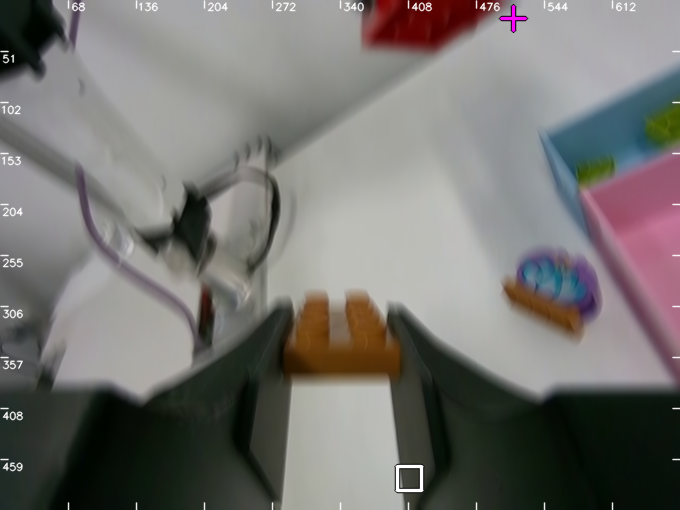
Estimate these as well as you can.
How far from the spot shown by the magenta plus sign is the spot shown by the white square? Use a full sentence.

Between the spot shown by the white square and the spot shown by the magenta plus sign, the distance is 26.3 in.

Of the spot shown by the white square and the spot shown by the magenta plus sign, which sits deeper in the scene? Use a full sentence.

Looking at the spot shown by the white square and the spot shown by the magenta plus sign, the one further back is the spot shown by the magenta plus sign.

